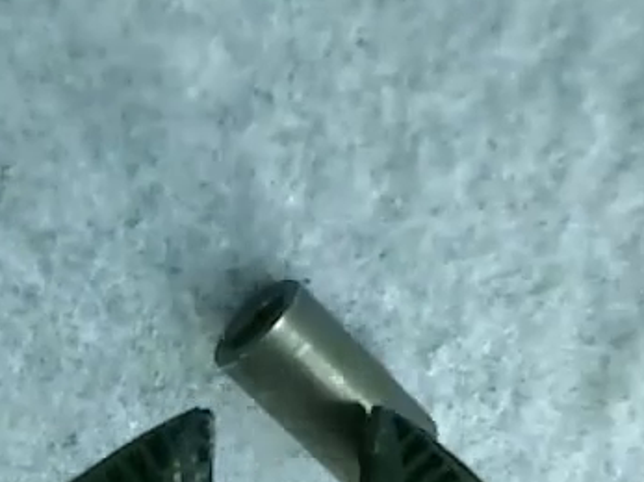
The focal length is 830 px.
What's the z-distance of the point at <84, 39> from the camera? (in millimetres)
118
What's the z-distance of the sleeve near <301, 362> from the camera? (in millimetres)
119
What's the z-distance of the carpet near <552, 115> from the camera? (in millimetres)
126
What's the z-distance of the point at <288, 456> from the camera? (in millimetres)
141
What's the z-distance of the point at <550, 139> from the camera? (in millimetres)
127
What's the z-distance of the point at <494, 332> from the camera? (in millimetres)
136
